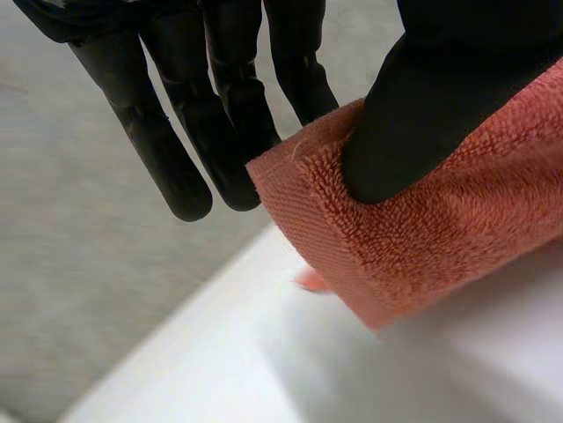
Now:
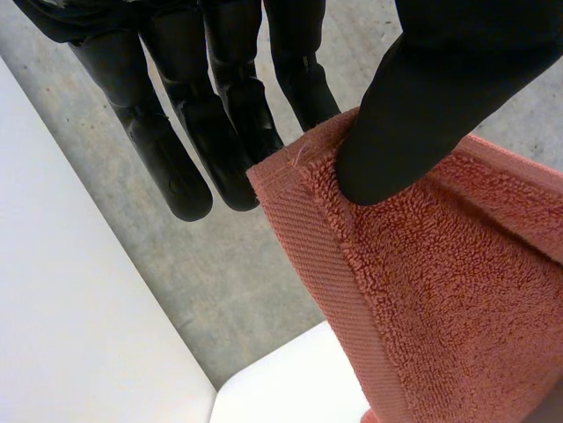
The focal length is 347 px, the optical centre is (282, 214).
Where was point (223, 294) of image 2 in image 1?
[29, 314]
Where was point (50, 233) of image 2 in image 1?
out of view
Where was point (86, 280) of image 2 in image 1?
out of view
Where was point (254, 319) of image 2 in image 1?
[83, 334]
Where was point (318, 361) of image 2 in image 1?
[157, 370]
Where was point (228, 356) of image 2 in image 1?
[56, 391]
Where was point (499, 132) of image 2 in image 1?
[335, 63]
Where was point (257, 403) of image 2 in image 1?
out of view
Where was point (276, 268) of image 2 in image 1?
[98, 264]
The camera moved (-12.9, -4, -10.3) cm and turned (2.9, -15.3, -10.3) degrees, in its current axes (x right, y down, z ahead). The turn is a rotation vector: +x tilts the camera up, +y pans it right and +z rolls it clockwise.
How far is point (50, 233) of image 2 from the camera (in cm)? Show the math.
Same point in image 1: out of view, so can't triangulate
Depth: about 47.1 cm
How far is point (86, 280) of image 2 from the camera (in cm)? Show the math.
Same point in image 1: out of view, so can't triangulate
Depth: about 48.5 cm
